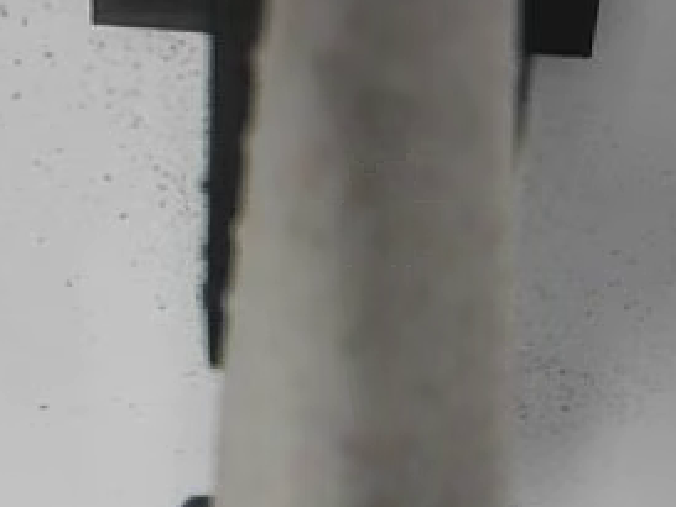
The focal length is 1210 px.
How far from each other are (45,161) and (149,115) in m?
0.019

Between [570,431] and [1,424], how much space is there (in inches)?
4.13

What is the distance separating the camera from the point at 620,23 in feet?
0.631

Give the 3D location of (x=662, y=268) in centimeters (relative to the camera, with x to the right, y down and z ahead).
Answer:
(5.6, 0.3, 20.9)

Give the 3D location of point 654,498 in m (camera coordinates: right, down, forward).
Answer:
(0.060, 0.047, 0.228)

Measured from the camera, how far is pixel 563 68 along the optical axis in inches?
7.69

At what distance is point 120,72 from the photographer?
19.6cm

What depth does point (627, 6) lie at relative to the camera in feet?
0.627

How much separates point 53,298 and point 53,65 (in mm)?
41

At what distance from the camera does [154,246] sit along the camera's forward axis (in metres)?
0.208

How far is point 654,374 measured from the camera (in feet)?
0.713

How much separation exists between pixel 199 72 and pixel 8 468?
0.085 meters

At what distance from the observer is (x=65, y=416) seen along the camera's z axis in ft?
0.727

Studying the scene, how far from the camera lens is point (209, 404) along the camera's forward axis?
22.0 centimetres

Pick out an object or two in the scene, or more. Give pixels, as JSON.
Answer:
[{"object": "knife handle", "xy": [362, 337]}]
